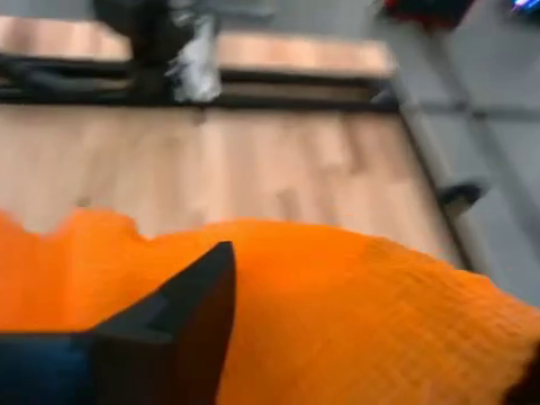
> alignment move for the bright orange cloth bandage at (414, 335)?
right 2.1 centimetres / down 0.0 centimetres
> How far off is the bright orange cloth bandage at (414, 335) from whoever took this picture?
8.0 centimetres
